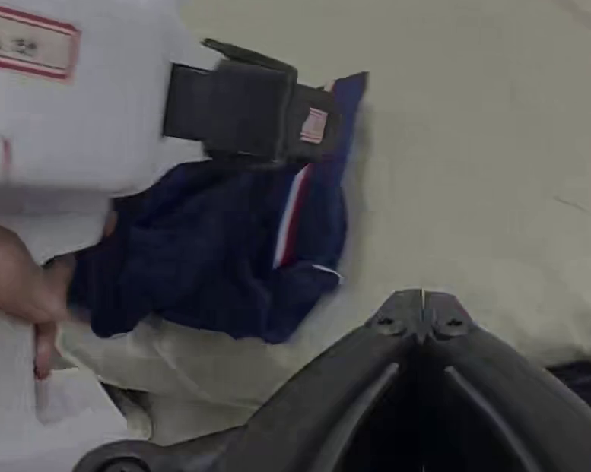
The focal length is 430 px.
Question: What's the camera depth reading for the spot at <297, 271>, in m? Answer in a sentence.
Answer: The depth is 0.323 meters.

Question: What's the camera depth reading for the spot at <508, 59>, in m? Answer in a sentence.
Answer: The depth is 0.346 meters.

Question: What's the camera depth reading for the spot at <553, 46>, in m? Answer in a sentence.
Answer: The depth is 0.336 meters.

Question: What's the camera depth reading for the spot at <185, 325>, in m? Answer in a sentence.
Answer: The depth is 0.346 meters.

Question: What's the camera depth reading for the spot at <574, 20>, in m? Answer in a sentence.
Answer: The depth is 0.339 meters.

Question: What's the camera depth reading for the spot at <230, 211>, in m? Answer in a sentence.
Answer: The depth is 0.339 meters.

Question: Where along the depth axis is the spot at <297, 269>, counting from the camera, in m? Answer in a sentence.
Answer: The spot at <297, 269> sits about 0.324 meters away.

